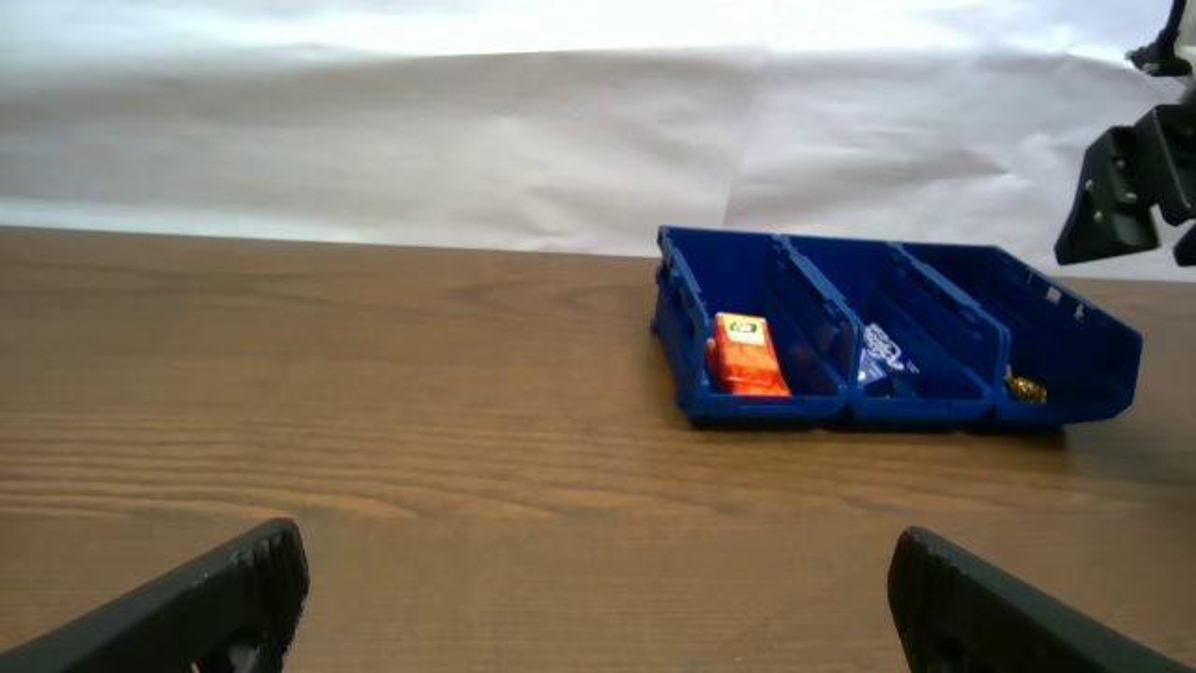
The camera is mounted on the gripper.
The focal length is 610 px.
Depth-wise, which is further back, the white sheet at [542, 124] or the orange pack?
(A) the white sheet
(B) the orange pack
A
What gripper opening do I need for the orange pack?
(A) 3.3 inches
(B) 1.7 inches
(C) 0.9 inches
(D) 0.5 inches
B
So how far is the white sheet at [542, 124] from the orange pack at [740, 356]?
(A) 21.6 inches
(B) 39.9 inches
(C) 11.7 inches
C
